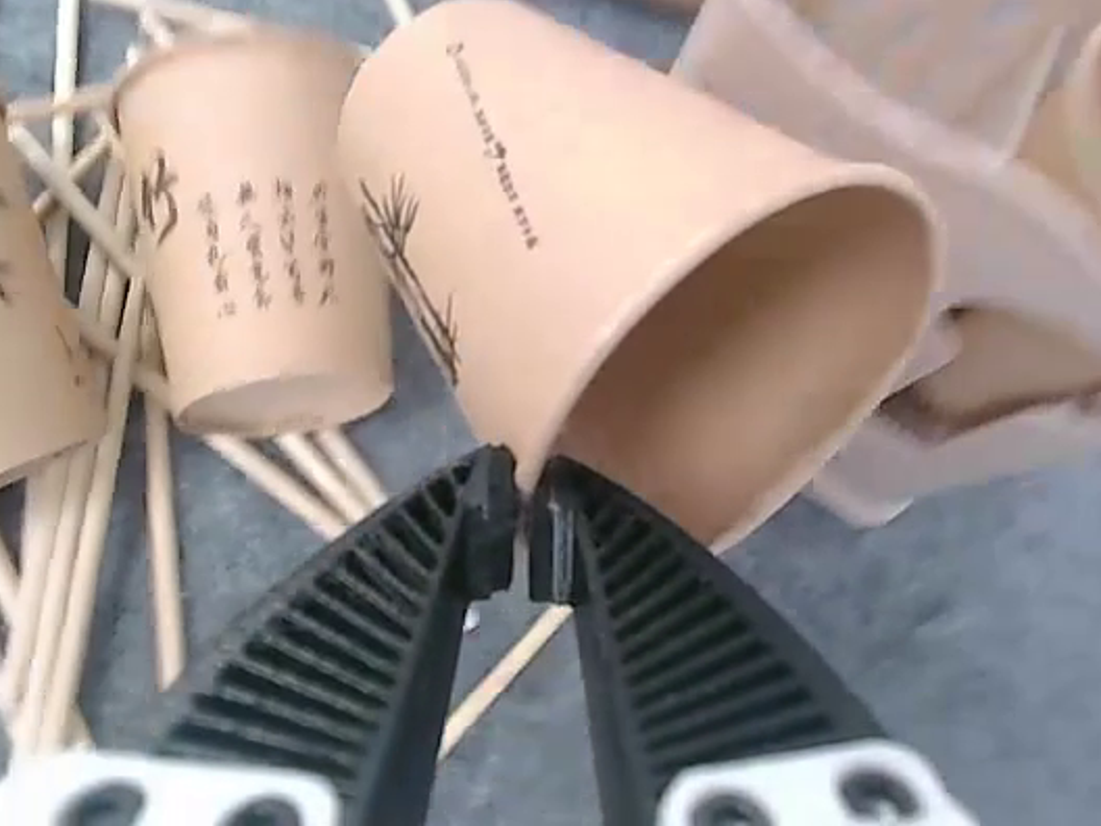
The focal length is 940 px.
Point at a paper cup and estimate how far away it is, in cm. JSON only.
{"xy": [693, 351], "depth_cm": 19.4}
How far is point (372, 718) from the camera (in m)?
0.09
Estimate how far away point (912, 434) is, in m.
0.26
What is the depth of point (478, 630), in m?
0.27
